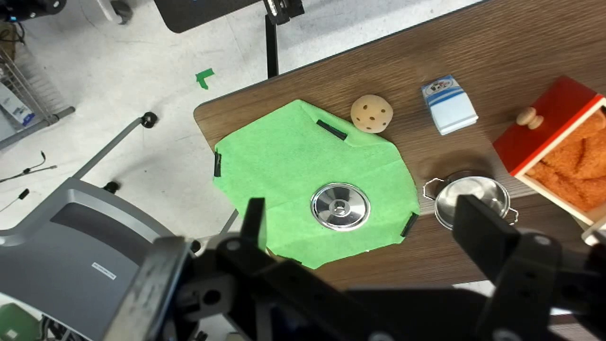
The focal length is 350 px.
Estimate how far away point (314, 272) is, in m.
0.663
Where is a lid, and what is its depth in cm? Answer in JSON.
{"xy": [339, 201], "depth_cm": 56.9}
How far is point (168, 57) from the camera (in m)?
1.281
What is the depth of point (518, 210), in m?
0.522
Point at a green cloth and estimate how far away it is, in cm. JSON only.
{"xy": [285, 157], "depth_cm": 54.8}
